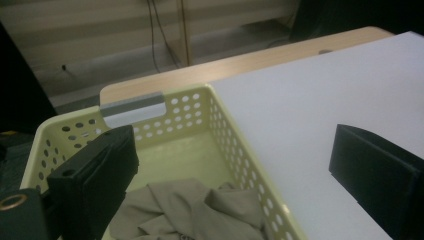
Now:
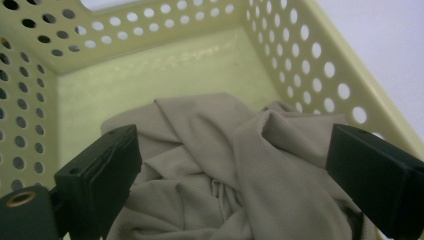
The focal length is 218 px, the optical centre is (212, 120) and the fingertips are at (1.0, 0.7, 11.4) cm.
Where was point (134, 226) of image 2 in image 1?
out of view
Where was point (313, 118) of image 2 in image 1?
[239, 192]
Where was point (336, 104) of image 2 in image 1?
[253, 183]
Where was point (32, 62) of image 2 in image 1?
[60, 154]
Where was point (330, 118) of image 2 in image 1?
[249, 192]
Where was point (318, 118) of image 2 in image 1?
[241, 192]
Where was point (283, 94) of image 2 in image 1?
[233, 177]
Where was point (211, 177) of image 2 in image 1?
[180, 233]
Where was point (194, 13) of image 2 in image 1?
[175, 125]
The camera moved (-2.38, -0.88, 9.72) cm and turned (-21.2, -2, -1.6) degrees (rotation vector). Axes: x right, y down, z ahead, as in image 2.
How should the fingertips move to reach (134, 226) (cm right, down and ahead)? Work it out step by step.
Match in image 1: out of view, so can't triangulate
Depth ≈ 11.6 cm
Right of the camera = (x - centre x) * depth / focal length = (134 - 212) * 11.6 / 218 = -4.2 cm
Down from the camera = (y - centre y) * depth / focal length = (226 - 120) * 11.6 / 218 = 5.6 cm
Offset = (right, down, depth) - fingertips = (-4.2, 5.6, 11.6) - (1.0, 0.7, 11.4) = (-5.2, 4.9, 0.2) cm
Would closing now pinch that exact spot? no
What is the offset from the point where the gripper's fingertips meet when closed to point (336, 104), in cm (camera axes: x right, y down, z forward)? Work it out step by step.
Match in image 1: (253, 183)
Lens distortion: small
Corrected for the turn = (253, 183) rotated by (21.2, 2, 1.6) degrees = (259, 102)
Disparity in x = 259 - 336 = -77 px
Pixels from centre = 259 - 212 = 47 px
Depth = (focal length * move right - pixels from centre * move ahead) / disparity = (218 * (-2.38) - 47 * 9.72) / (-77) = (-518.84 - 456.84) / (-77) = -975.68 / (-77) = 12.7 cm
Right of the camera = (x - centre x) * depth / focal length = (336 - 212) * 12.7 / 218 = 7.2 cm
Down from the camera = (y - centre y) * depth / focal length = (104 - 120) * 12.7 / 218 = -0.9 cm
Offset = (right, down, depth) - fingertips = (7.2, -0.9, 12.7) - (1.0, 0.7, 11.4) = (6.2, -1.6, 1.3) cm
Would closing now pinch that exact spot? no
